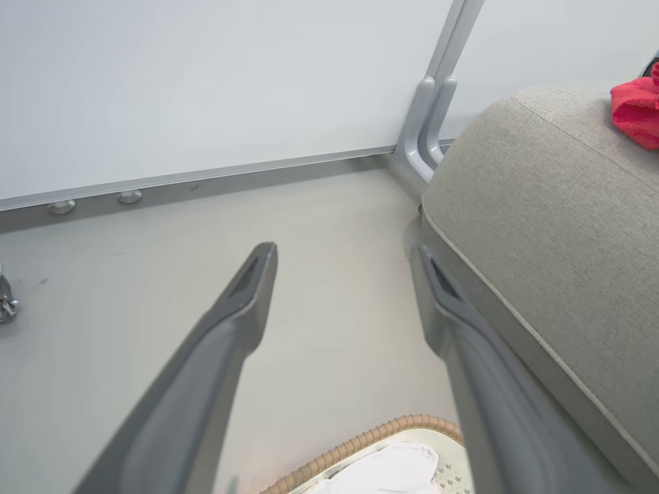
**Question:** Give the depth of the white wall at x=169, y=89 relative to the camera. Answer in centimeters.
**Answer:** The depth is 44.5 cm.

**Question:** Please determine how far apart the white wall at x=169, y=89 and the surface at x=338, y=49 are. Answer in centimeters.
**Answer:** It's about 26.3 cm.

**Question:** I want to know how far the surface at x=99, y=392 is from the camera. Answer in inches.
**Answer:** The depth is 15.5 in.

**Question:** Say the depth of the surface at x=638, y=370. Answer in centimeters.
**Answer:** Roughly 33.8 cm.

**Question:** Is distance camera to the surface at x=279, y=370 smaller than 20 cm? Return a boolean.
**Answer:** False

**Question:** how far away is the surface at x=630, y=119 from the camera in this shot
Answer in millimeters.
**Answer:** Looks like 341 mm.

